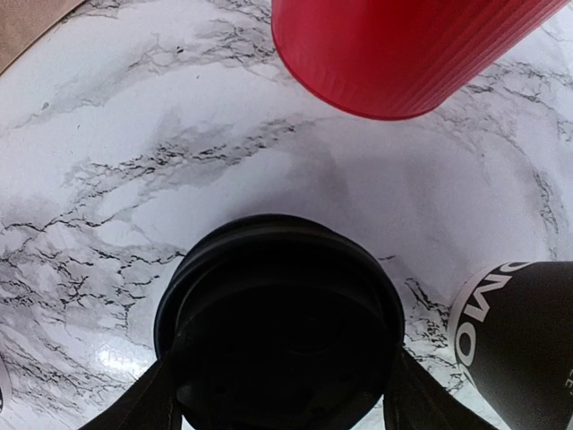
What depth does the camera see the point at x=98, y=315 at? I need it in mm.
134 millimeters
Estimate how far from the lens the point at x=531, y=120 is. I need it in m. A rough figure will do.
0.14 meters
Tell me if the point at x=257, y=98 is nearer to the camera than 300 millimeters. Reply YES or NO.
YES
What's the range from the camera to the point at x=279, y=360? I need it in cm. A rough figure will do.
8 centimeters
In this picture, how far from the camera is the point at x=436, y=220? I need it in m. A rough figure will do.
0.14 meters
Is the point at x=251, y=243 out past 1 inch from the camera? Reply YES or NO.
YES
